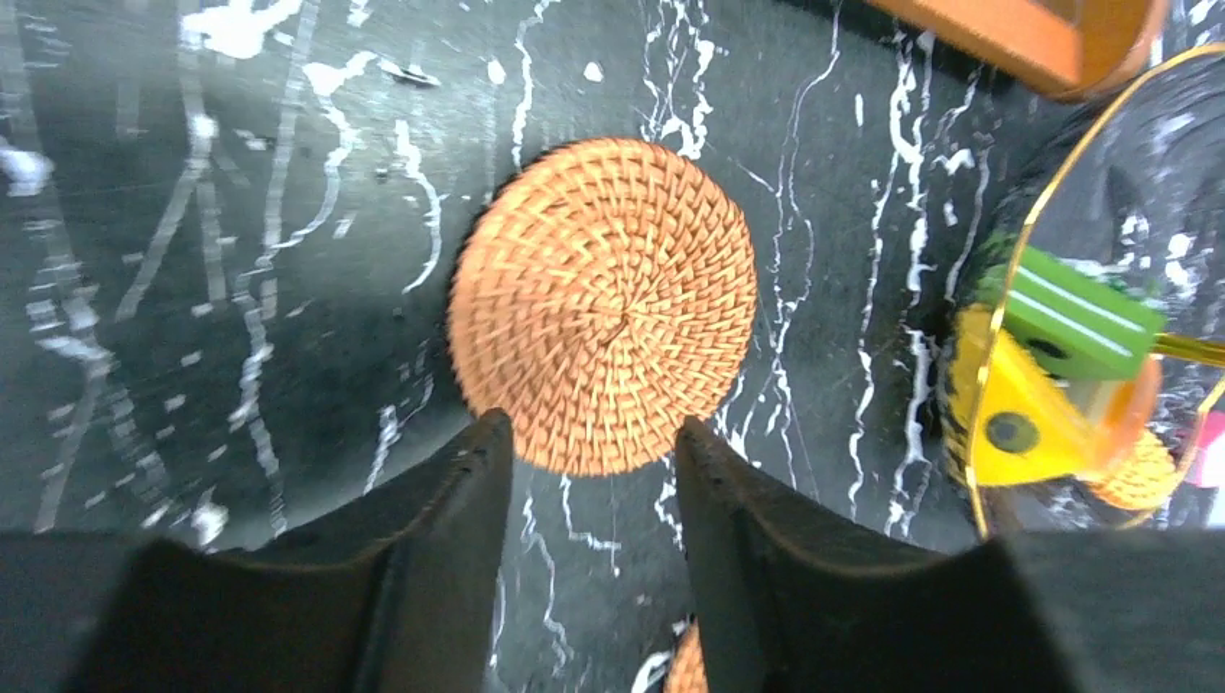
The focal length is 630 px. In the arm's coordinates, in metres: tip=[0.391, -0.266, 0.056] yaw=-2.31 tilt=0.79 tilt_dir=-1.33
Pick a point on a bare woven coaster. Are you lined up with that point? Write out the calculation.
Bare woven coaster: at (605, 288)
Where the gripper would land, going straight down: (544, 396)
Error right in the picture: about 0.018 m
Error up in the picture: about 0.029 m
Picture right, in the arm's axes = (cos(yaw), sin(yaw)) = (cos(-2.31), sin(-2.31)) = (-0.674, -0.739)
Picture up, in the arm's axes = (-sin(yaw), cos(yaw)) = (0.739, -0.674)
Move = error right * picture right + error up * picture up = 0.018 * (-0.674, -0.739) + 0.029 * (0.739, -0.674) = (0.009, -0.033) m
New position = tip + move = (0.391, -0.266) + (0.009, -0.033) = (0.400, -0.299) m
Length of the move = sqrt(0.009^2 + (-0.033)^2) = 0.034 m
Lined up (within 0.02 m)? 0.034 >= 0.02, so no
